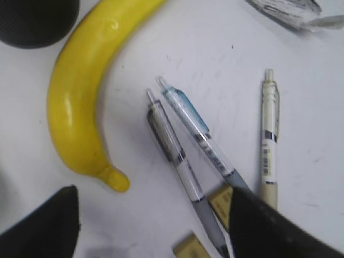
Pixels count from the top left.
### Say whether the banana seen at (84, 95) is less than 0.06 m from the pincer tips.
no

